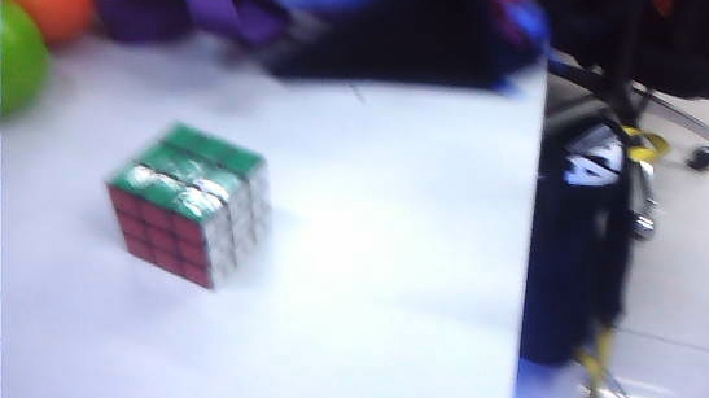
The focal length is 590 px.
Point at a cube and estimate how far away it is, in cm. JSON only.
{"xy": [191, 208], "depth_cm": 29.3}
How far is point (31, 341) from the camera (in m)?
0.290
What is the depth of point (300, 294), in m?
0.333
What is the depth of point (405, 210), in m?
0.390
